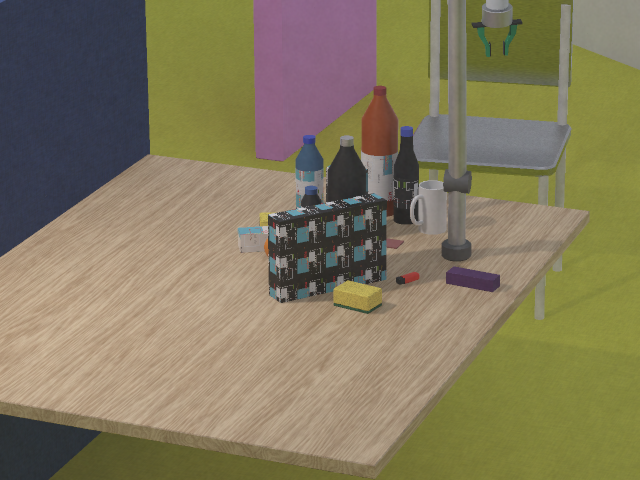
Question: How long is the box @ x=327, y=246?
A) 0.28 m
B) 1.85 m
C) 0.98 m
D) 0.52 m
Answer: A) 0.28 m

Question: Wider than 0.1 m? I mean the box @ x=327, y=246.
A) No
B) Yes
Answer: B) Yes

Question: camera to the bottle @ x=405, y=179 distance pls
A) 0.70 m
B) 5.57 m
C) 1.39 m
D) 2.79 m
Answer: B) 5.57 m

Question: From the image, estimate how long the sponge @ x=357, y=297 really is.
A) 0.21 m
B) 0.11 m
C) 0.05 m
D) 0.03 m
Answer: B) 0.11 m

